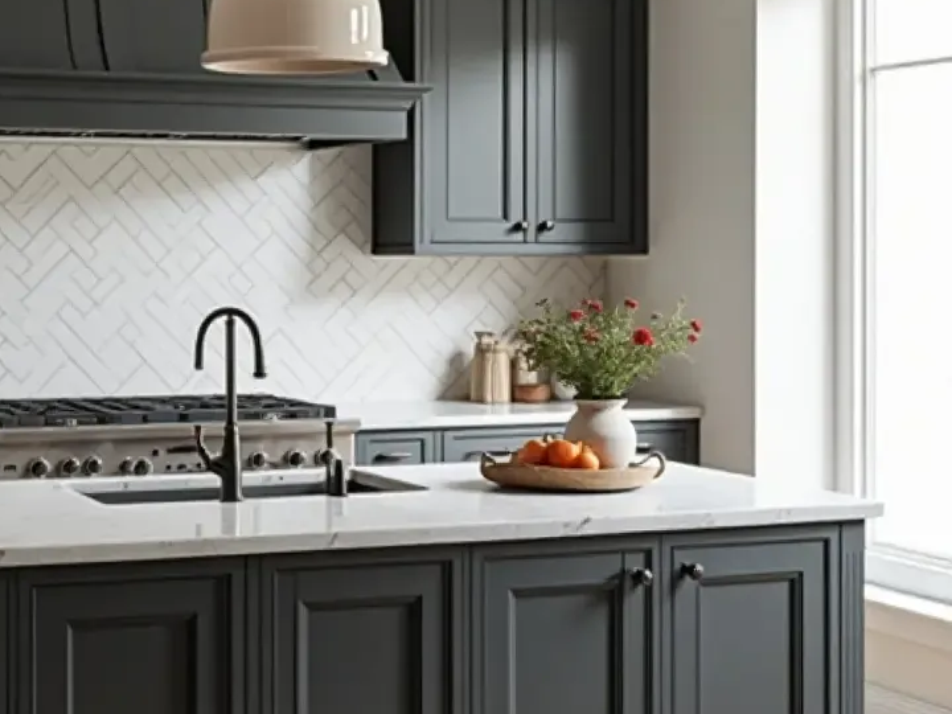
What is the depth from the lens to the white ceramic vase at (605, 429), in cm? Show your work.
Opposite edges: (564, 433), (636, 433)
Actual span parallel to the image plane ≈ 15.5 cm
Apparent span = 636 − 564 = 72 px
Focal length ≈ 1990 px
Distance from the camera = focal length × actual span ÷ apparent span = 1990 × 15.5 ÷ 72 = 428.4 cm
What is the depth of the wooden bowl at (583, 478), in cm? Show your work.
Opposite edges: (481, 474), (664, 472)
Actual span parallel to the image plane ≈ 39.1 cm
Apparent span = √((664 − 481)² + (474 − 472)²) = 183 px
Distance from the camera = focal length × actual span ÷ apparent span = 1990 × 39.1 ÷ 183 = 425.2 cm
